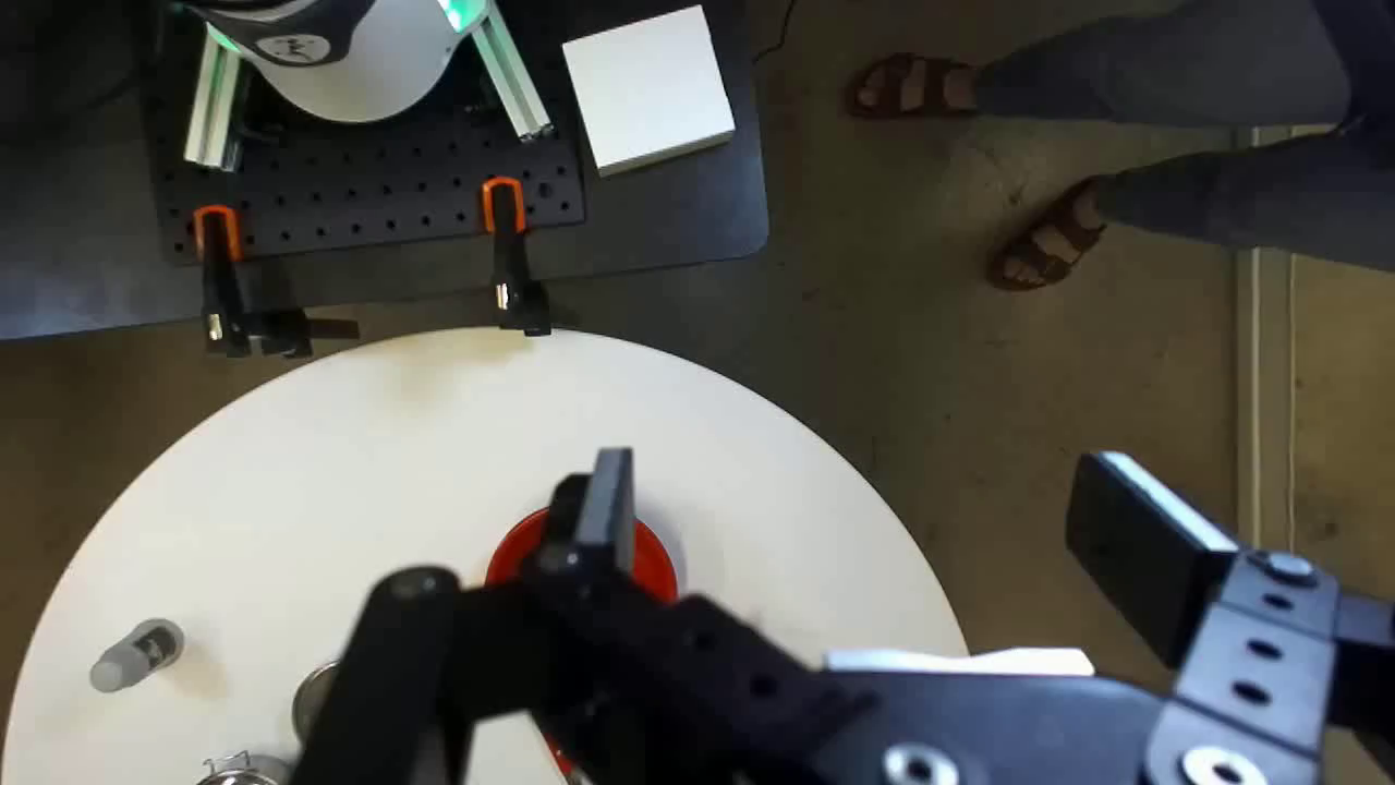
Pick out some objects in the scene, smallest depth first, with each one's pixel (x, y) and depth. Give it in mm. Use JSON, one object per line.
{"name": "white box", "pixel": [650, 91], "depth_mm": 553}
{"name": "black orange clamp", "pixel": [230, 330], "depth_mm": 557}
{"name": "black orange clamp", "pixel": [522, 303], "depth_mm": 568}
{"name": "black perforated metal plate", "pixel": [312, 183], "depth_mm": 580}
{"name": "gray bottle", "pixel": [154, 644], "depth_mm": 691}
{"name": "brown sandal", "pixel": [897, 67], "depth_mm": 1388}
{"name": "brown sandal", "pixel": [1052, 269], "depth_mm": 1417}

